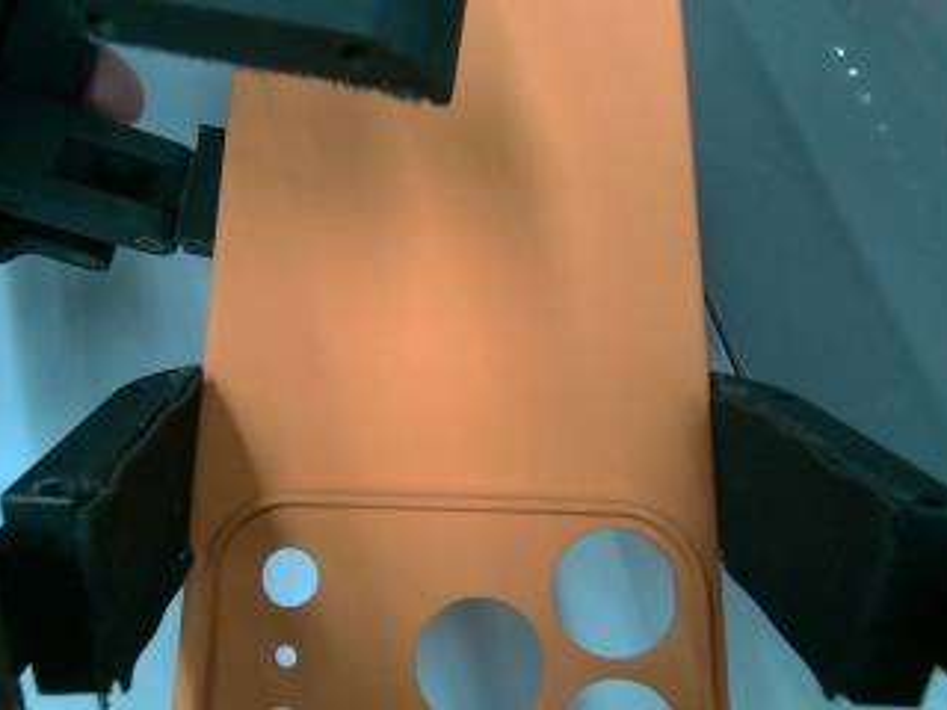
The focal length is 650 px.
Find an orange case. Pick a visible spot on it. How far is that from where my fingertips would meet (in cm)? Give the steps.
Where the fingertips would meet: at (434, 392), depth ≈ 11.2 cm
Orange case: at (457, 397), depth ≈ 8.9 cm
Ahead = object depth − fingertip depth = 8.9 − 11.2 = -2.3 cm
Right of the fingertips ≈ 0.1 cm
Down from the fingertips ≈ -0.1 cm
Straight-line distance = √(ahead² + right² + down²) = √((-2.3)² + 0.1² + (-0.1)²) = 2.3 cm
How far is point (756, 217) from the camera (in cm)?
16.4
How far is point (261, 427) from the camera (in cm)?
8.8
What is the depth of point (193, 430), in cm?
8.7
